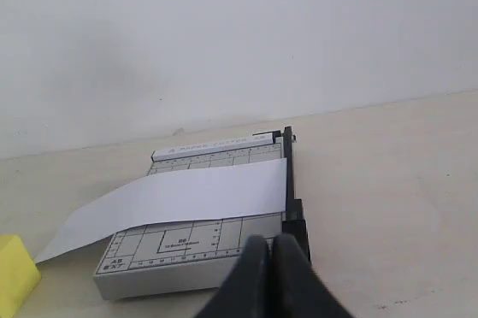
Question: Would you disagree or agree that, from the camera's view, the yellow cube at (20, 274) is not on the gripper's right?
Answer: Agree

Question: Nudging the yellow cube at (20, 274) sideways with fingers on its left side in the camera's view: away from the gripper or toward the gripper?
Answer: Toward the gripper

